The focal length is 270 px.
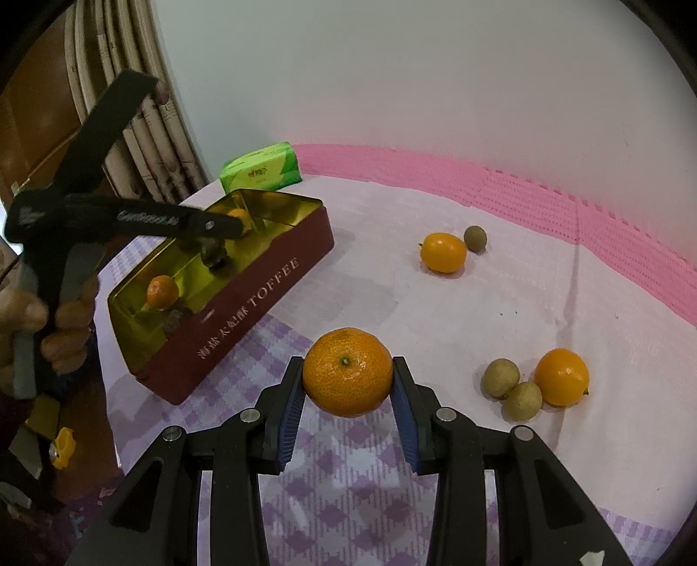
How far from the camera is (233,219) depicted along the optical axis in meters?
0.184

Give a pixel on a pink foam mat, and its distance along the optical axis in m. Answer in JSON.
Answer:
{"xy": [523, 192], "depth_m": 0.306}

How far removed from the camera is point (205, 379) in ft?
0.632

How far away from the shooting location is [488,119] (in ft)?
1.007

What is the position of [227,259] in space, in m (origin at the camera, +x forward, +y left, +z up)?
(0.302, 0.143, 0.044)

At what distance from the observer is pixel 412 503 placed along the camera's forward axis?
0.373 ft

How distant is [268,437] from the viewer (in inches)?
2.75

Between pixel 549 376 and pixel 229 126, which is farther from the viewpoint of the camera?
pixel 229 126

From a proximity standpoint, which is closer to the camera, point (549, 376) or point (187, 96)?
point (549, 376)

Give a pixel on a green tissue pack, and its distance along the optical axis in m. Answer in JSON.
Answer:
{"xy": [262, 172], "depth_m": 0.389}

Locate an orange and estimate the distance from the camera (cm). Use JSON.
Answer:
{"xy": [443, 253], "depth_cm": 21.0}

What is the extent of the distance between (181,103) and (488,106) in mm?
1193

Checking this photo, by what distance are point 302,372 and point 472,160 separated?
1.441 feet

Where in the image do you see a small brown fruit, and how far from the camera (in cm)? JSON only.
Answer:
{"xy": [475, 238], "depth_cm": 22.8}

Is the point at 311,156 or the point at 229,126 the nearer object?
the point at 311,156

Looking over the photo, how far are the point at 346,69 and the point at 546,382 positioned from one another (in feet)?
1.843

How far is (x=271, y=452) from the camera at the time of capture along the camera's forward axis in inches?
2.57

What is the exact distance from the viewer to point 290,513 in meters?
0.117

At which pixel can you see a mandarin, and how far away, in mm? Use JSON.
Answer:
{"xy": [347, 371], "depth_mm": 99}

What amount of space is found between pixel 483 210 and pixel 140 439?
43.1cm

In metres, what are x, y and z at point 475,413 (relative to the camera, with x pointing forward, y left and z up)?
(0.143, -0.082, -0.074)

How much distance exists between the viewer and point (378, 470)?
0.431 feet
